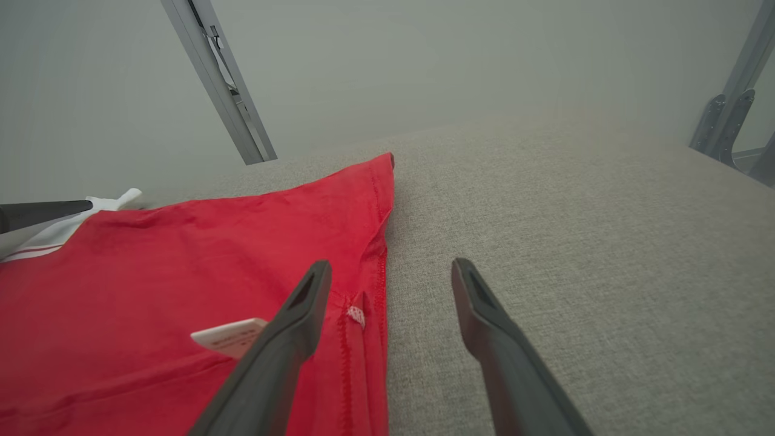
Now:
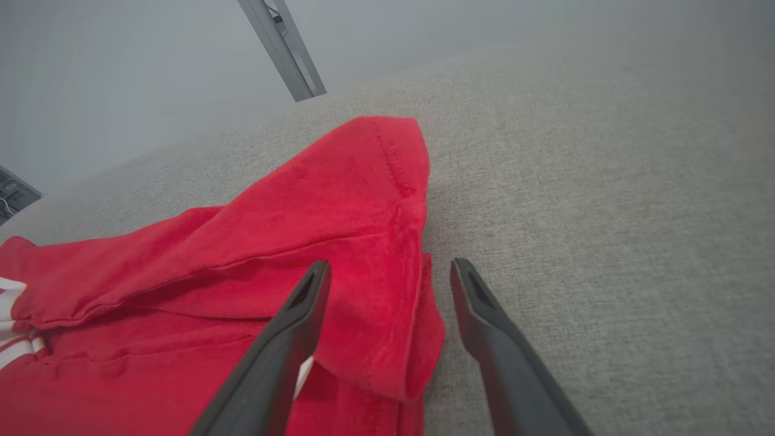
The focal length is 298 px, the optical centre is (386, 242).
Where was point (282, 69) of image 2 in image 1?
[235, 136]
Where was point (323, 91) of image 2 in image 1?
[274, 157]
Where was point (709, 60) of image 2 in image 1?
[576, 142]
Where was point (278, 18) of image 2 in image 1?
[234, 91]
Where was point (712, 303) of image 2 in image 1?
[590, 298]
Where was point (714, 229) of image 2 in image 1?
[586, 251]
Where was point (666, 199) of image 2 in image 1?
[553, 233]
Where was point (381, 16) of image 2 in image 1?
[330, 100]
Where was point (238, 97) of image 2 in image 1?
[187, 158]
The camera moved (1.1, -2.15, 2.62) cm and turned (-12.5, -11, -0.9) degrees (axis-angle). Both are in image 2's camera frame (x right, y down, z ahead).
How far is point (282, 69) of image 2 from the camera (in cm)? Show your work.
In image 1: (235, 136)
Lens distortion: small
Corrected for the turn = (235, 136) rotated by (12.5, 11, 0.9) degrees = (292, 65)
Disparity in x = 292 − 282 = 10 px
Pixels from centre = 292 − 386 = -94 px
Depth = (focal length × move right − pixels from centre × move ahead) ÷ disparity = (298 × 1.1 − (-94) × 2.62) ÷ 10 = (327.8 − (-246.28)) ÷ 10 = 574.08 ÷ 10 = 57.4 cm
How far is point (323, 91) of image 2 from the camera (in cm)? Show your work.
In image 1: (274, 157)
Lens distortion: small
Corrected for the turn = (274, 157) rotated by (12.5, 11, 0.9) degrees = (331, 86)
Disparity in x = 331 − 323 = 8 px, too small to triangulate
Depth by eye ≈ 60.9 cm
